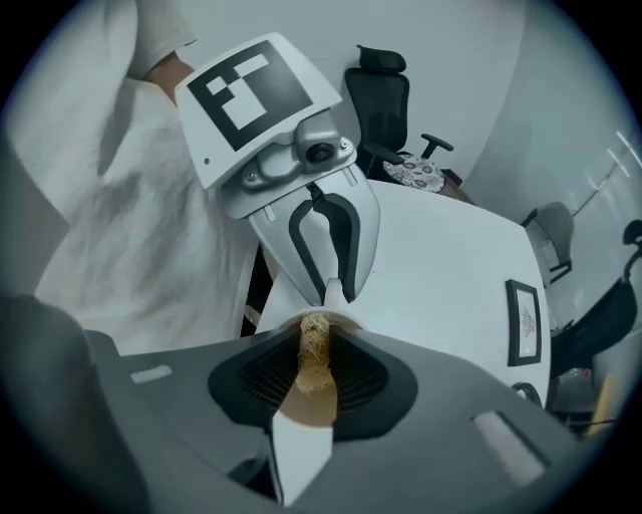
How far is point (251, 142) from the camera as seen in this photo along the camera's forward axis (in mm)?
80

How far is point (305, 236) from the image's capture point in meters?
0.247

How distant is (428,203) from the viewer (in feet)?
0.880

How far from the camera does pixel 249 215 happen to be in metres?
0.117

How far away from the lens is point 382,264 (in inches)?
8.39

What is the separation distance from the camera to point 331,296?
130mm

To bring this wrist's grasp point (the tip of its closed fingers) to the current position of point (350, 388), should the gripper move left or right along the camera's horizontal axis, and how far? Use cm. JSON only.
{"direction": "right", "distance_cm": 2.2}

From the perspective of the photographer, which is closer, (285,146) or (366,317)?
(285,146)

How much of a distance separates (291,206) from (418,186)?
941mm

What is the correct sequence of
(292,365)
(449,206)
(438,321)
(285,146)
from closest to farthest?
(292,365) → (285,146) → (438,321) → (449,206)

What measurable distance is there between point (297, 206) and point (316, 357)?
110 mm

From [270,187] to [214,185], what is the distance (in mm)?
42

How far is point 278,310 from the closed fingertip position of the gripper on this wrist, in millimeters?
100

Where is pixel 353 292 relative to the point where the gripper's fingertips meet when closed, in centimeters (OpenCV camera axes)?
(3.8, -1.7, 2.5)

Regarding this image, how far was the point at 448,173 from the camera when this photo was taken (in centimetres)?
142.4

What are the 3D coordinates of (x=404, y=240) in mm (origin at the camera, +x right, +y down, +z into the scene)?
(141, -19, 230)

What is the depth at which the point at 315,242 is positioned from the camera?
9.46 inches

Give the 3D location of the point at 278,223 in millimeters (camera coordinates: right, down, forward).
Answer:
(-33, -23, 120)

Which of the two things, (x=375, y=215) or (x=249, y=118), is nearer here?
(x=249, y=118)

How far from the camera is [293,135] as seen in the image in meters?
0.092

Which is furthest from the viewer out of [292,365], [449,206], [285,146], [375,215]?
[449,206]

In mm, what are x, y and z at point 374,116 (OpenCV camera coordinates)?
(349, -844, 729)

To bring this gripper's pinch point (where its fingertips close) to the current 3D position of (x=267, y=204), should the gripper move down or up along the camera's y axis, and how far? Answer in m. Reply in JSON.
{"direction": "up", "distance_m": 0.091}

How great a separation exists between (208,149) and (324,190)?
9.0cm

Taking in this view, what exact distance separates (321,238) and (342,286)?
4.83 inches

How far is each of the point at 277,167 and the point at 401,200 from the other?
0.267m
